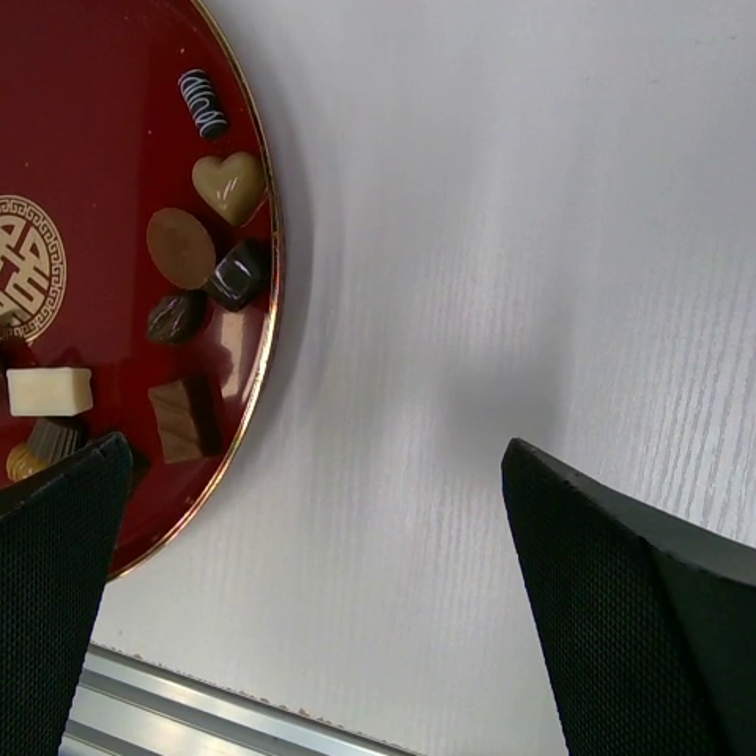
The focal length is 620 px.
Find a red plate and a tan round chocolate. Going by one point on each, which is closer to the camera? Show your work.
Red plate: at (82, 129), depth ≈ 27.0 cm
Tan round chocolate: at (181, 244), depth ≈ 23.9 cm
Comparison: 23.9 < 27.0
Closer to the camera: tan round chocolate
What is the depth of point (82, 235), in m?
0.274
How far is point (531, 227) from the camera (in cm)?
21.5
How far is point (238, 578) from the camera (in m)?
0.267
